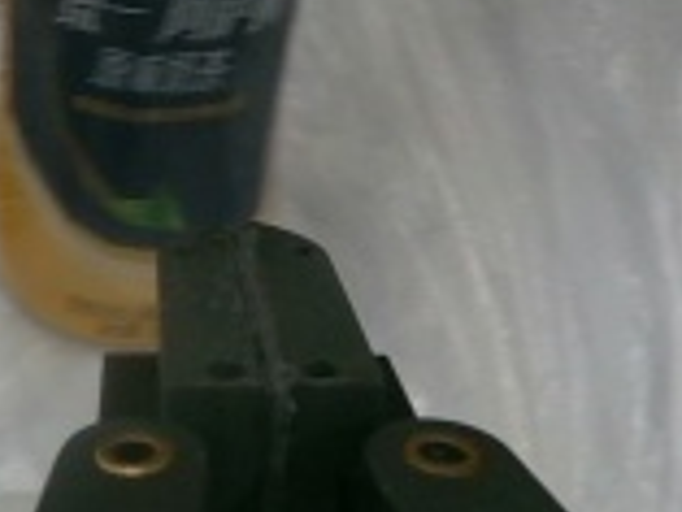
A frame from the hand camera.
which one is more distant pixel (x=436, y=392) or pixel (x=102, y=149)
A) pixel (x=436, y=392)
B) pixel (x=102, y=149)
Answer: A)
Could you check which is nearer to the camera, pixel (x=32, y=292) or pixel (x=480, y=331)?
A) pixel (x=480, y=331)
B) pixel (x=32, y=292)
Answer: B)
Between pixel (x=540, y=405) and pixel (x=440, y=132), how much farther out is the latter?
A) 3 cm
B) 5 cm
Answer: B)
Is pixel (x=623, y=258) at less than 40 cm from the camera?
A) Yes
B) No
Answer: A)
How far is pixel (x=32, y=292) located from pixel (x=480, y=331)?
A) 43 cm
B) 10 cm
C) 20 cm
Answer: B)
